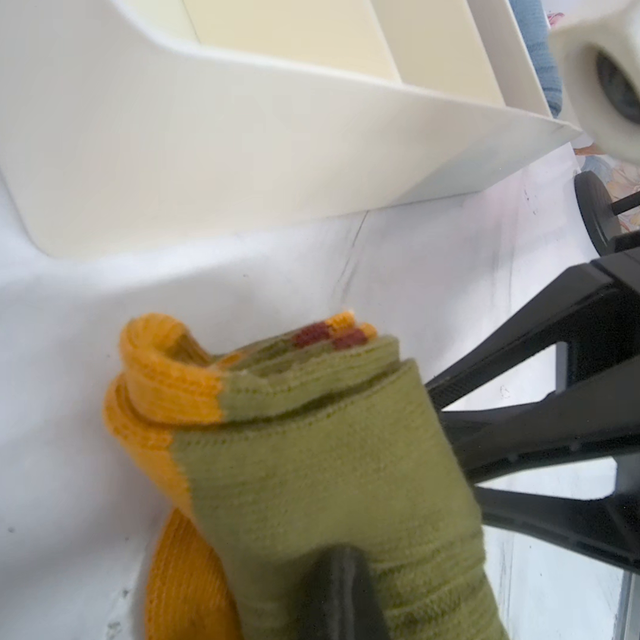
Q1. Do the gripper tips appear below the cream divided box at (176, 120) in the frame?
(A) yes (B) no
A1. (A)

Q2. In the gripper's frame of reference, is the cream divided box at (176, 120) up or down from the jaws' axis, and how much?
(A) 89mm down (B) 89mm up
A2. (B)

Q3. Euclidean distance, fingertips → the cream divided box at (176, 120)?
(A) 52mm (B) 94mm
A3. (B)

